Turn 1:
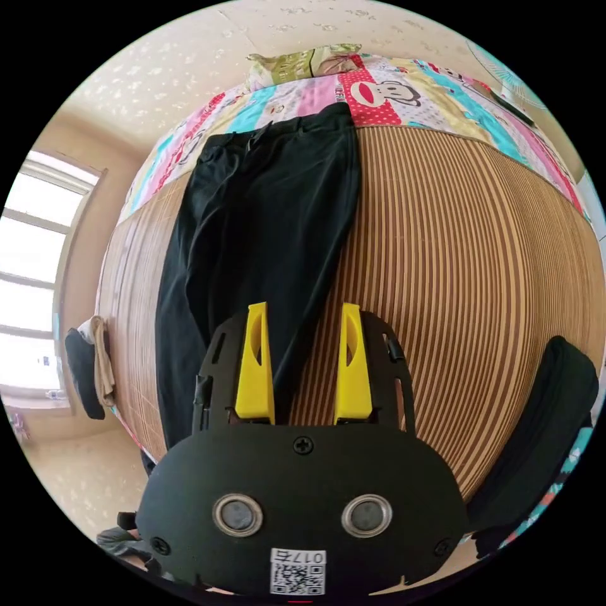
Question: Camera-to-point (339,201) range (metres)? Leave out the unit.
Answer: 0.217

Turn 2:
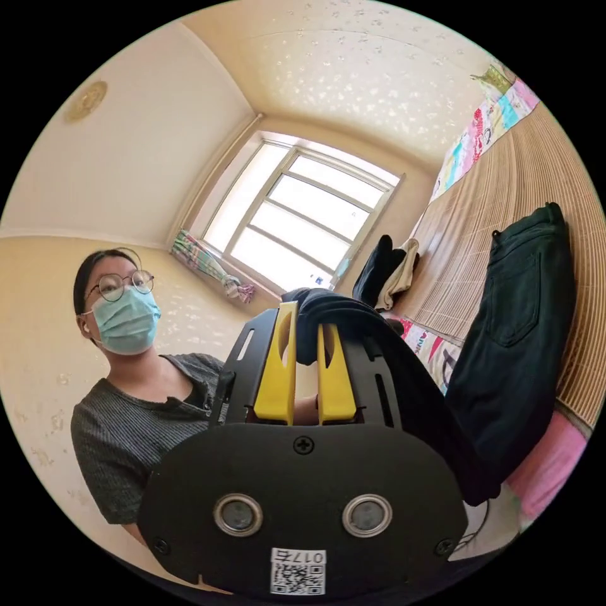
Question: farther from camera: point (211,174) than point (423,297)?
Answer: Yep.

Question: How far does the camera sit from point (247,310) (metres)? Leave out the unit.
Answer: 2.371

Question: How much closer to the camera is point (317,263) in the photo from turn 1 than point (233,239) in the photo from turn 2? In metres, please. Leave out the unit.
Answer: 2.403

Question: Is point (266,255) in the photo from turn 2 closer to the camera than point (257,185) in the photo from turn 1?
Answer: Nope.

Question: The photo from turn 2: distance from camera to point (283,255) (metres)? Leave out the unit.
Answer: 2.437

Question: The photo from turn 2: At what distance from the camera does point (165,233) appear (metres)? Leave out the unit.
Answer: 2.460

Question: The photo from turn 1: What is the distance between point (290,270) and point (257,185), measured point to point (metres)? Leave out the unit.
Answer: 0.193

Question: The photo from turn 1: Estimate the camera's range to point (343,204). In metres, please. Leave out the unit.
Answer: 0.214

